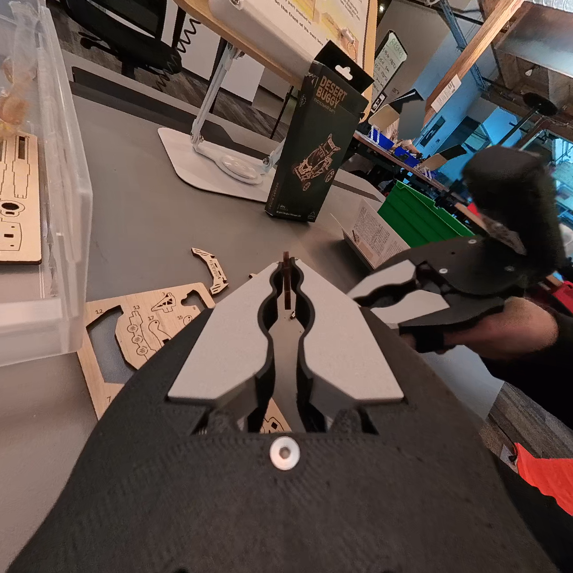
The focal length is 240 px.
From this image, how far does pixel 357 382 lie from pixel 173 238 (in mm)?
224

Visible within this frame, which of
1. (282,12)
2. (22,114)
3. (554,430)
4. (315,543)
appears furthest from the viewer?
(554,430)

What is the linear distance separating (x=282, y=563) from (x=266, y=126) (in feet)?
15.26

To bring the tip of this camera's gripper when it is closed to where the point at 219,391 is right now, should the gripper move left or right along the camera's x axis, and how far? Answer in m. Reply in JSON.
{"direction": "left", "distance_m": 0.018}

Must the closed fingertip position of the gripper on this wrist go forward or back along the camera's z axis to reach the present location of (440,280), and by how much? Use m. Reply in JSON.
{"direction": "forward", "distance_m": 0.056}

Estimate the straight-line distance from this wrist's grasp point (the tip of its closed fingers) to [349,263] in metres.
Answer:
0.26

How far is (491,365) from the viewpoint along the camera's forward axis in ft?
0.87

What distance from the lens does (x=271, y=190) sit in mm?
351

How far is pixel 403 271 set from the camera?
0.747 feet

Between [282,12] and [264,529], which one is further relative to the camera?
[282,12]

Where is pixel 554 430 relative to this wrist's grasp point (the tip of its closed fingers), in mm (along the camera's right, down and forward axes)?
(2064, 1124, 1699)

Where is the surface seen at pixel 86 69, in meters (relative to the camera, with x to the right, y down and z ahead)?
(-0.331, -0.359, 0.398)

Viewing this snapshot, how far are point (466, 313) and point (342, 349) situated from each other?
15.4 cm

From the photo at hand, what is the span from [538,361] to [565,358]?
0.02 meters

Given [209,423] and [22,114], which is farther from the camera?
[22,114]

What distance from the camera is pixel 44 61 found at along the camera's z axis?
165 millimetres

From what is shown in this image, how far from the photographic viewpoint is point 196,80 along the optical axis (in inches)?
141.50

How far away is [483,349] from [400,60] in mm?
2017

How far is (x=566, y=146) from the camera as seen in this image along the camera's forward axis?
15.766ft

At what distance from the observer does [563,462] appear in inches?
48.75

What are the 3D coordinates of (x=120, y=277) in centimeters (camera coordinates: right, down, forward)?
(-12.5, -0.6, 18.0)

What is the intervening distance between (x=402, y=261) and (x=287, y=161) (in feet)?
0.66

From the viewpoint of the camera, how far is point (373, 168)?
3145 millimetres

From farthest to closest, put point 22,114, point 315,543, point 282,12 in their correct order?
point 282,12 → point 22,114 → point 315,543

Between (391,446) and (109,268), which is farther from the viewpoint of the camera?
(109,268)

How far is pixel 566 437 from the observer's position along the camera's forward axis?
1.87 m

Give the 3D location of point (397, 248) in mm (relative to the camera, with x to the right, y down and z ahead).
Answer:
(160, -54, 345)
